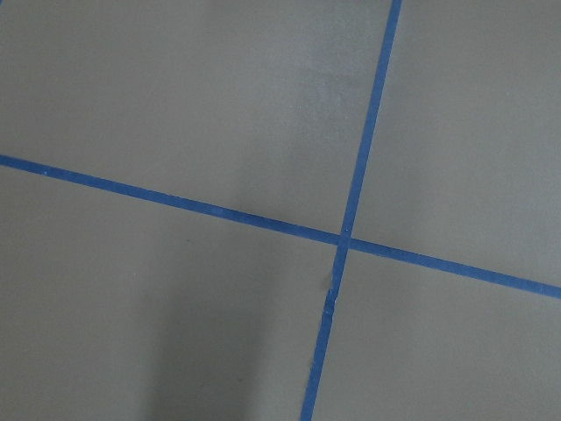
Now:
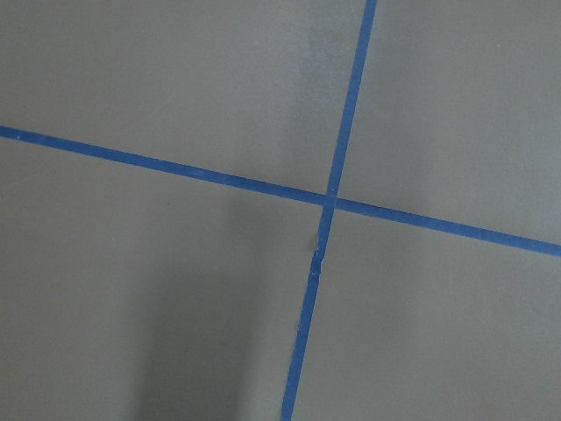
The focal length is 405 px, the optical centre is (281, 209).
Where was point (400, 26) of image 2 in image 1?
[413, 73]
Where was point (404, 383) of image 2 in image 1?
out of view
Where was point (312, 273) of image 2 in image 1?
[326, 311]
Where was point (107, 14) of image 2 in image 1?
[133, 56]
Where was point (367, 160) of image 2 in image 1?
[380, 202]
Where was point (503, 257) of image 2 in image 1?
[511, 299]
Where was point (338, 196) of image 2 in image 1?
[352, 236]
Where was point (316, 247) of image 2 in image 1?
[330, 286]
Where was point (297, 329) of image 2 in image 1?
[310, 366]
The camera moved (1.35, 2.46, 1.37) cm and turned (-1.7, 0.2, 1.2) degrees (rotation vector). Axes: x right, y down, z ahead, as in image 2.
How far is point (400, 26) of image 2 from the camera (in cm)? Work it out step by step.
Same point in image 1: (413, 73)
Lens distortion: small
Without the rotation = (413, 73) rotated by (1.7, -0.2, -1.2) degrees = (410, 57)
Shift in y = 57 - 26 = 31 px
Pixels from centre = 57 - 209 = -152 px
Depth = (focal length · move down - pixels from centre · move ahead) / shift = (405 · 2.46 - (-152) · 1.37) / 31 = (996.3 - (-208.24)) / 31 = 1204.54 / 31 = 38.9 cm
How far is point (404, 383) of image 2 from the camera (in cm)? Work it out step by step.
Same point in image 1: out of view, so can't triangulate
Depth by eye ≈ 34.4 cm
